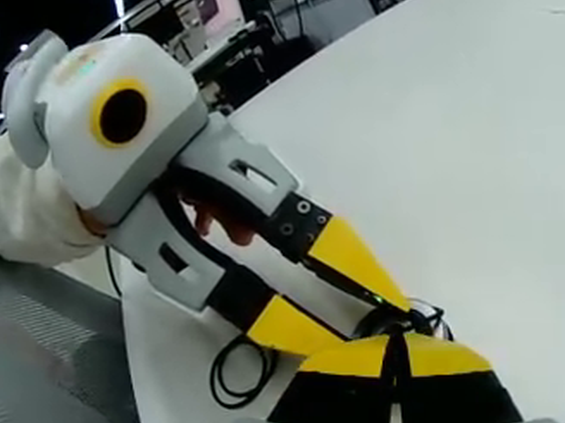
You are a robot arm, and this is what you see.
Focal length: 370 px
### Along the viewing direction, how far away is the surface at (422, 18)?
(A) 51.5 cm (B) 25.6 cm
(A)

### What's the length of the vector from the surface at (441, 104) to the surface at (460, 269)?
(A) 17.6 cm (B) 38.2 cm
(A)

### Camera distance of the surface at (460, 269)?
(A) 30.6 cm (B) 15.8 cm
(B)

